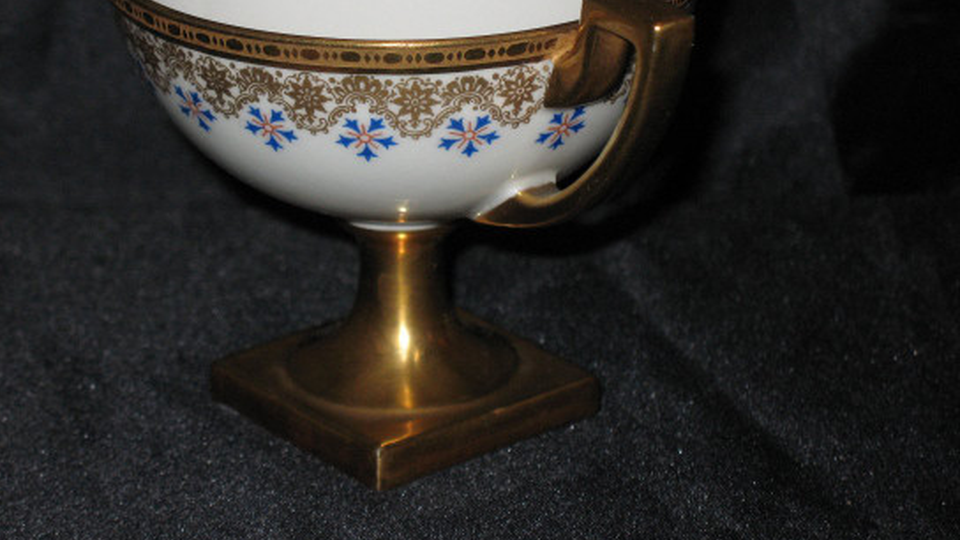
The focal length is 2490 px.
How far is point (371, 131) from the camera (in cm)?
32.9
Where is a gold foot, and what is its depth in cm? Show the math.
Location: (403, 375)
Edge pixels: (212, 371), (593, 378)
Size in the image = sqrt((593 - 212)**2 + (378 - 371)**2) = 381 px
Real size ~ 5.7 cm
Depth = focal length * real size / size in the image = 2490 * 5.7 / 381 = 37.3 cm
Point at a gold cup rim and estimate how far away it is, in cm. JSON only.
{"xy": [373, 46], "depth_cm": 31.9}
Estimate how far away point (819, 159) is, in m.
0.450
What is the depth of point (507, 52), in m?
0.321
